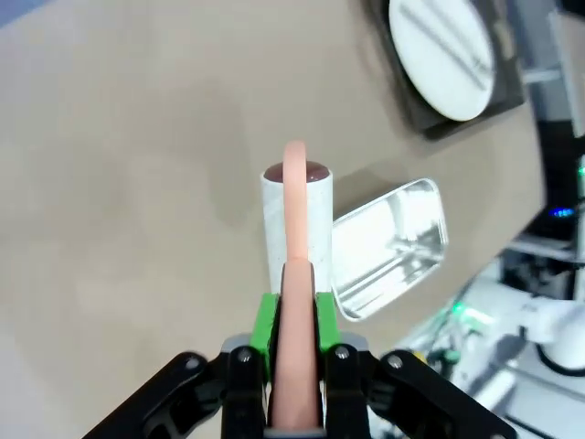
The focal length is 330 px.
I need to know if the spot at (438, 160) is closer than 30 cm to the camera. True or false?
False.

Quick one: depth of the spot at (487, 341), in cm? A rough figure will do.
75 cm.

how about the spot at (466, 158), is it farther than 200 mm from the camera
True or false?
True.

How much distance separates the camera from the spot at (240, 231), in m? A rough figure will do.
0.36 m.

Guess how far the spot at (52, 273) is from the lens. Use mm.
276 mm.

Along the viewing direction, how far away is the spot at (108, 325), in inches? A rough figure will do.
12 in.

